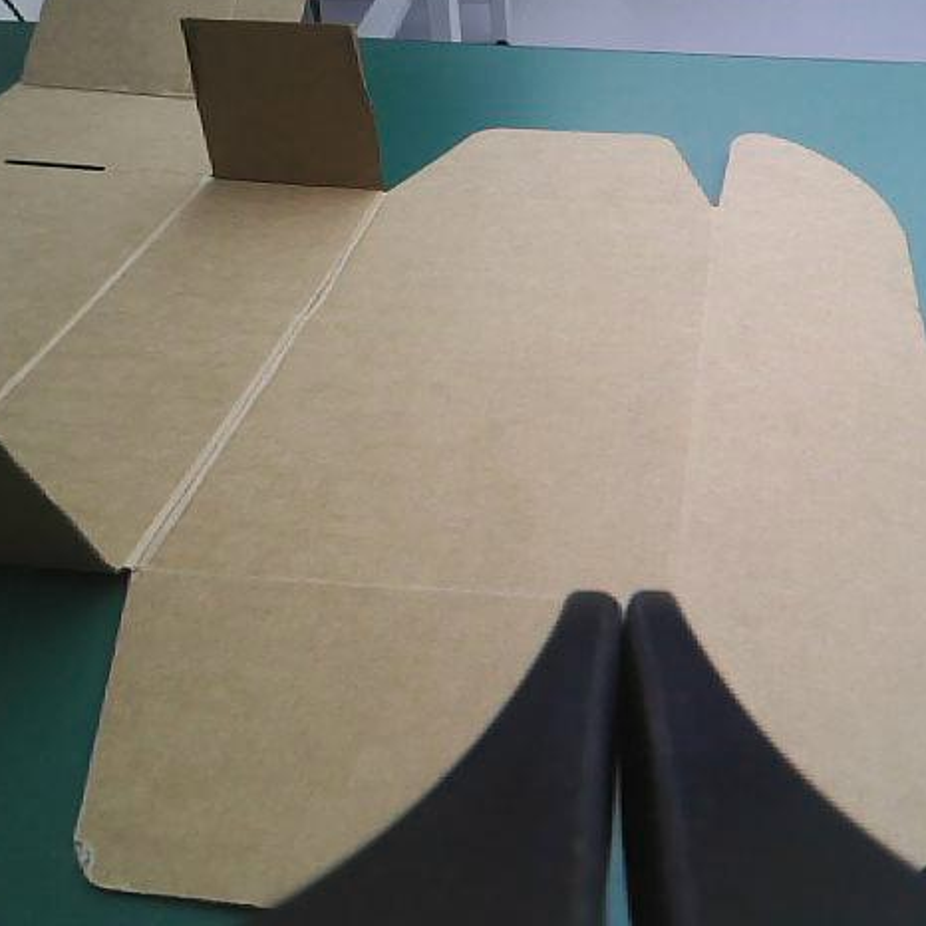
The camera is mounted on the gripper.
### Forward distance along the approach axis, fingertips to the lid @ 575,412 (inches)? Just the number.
10.9

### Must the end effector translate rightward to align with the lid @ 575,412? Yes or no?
no

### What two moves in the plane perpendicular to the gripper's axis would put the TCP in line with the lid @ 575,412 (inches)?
0.6 to the left, 3.0 down

